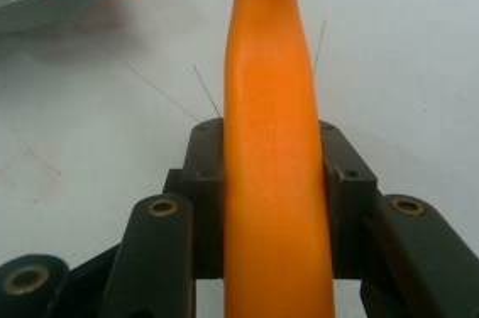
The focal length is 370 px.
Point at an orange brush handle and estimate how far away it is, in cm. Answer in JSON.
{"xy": [278, 264], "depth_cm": 7.3}
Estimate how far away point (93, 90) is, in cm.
27.4
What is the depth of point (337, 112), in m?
0.23
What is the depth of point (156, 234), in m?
0.06
